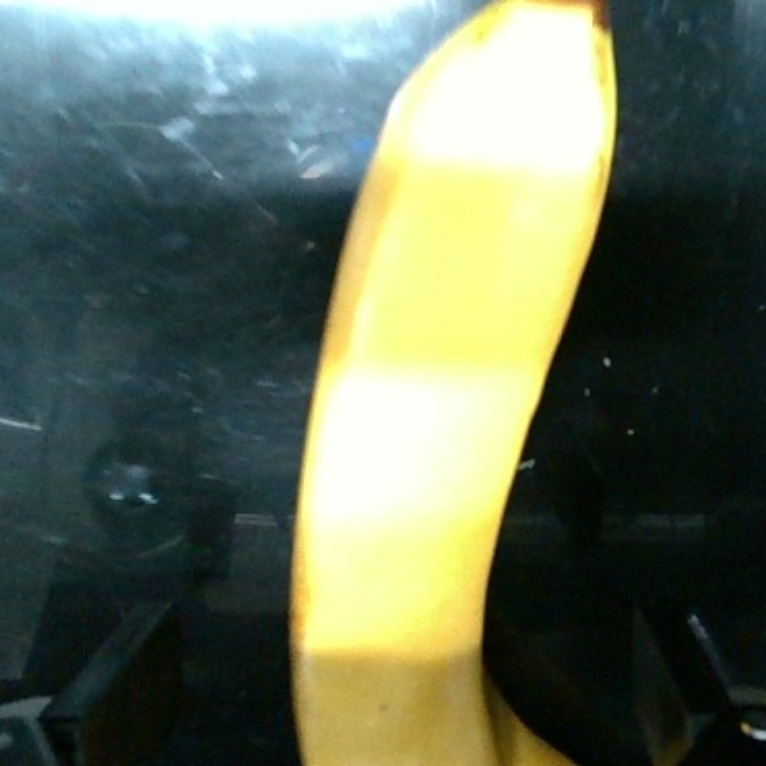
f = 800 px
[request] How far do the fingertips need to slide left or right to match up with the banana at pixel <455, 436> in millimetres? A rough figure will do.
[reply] right: 10
